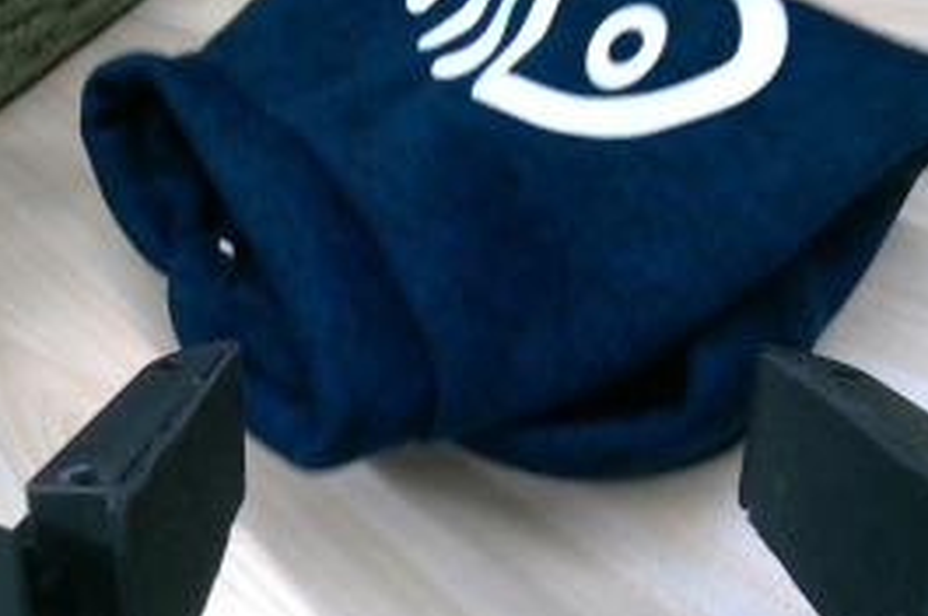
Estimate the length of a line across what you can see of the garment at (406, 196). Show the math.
True span ≈ 20.8 cm
Edge pixels: (106, 196), (908, 196)
Apparent span = 908 - 106 = 802 px
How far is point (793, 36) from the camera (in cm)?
16.5
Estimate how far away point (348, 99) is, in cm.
21.5
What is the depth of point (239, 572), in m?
0.192
